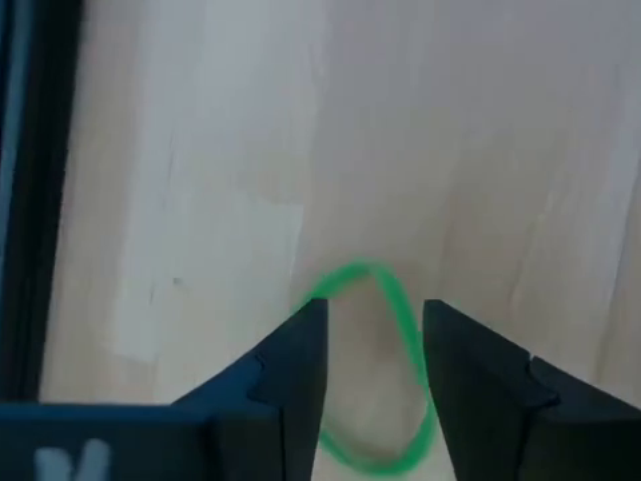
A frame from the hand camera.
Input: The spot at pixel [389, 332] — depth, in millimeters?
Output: roughly 131 millimeters
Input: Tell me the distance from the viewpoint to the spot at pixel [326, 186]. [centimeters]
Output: roughly 13.7 centimeters
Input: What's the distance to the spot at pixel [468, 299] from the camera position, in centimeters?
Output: roughly 12.4 centimeters
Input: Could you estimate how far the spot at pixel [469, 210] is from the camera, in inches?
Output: roughly 4.8 inches
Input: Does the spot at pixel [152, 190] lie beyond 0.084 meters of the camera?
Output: yes
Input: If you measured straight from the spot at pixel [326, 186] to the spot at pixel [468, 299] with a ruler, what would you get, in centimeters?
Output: roughly 5.5 centimeters
